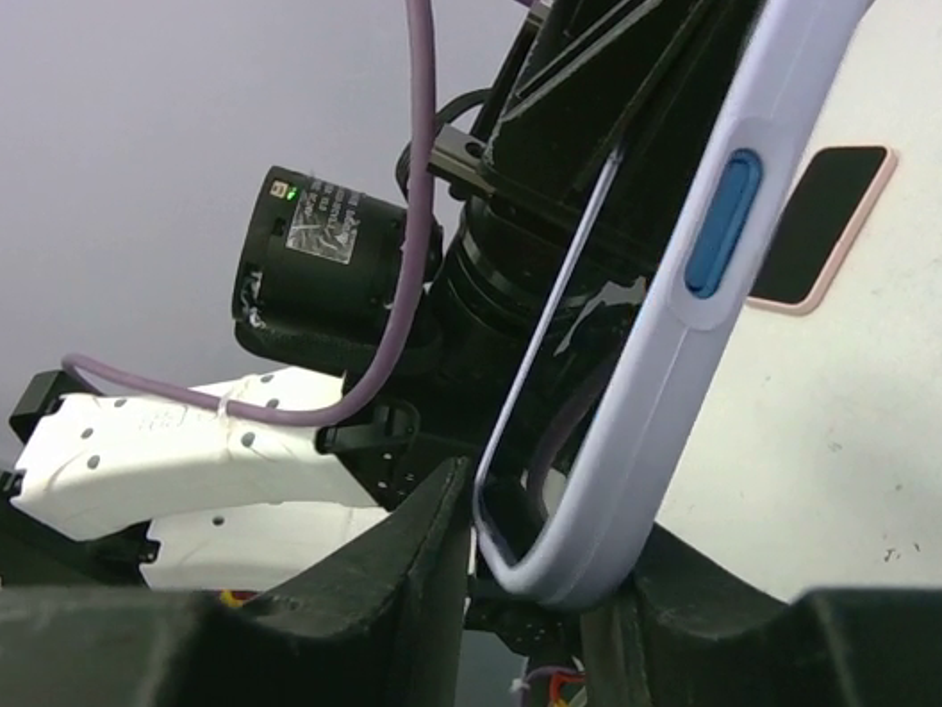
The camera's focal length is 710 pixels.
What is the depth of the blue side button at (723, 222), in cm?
8.2
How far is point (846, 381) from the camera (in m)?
0.49
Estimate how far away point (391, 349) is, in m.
0.25
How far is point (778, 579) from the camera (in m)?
0.46
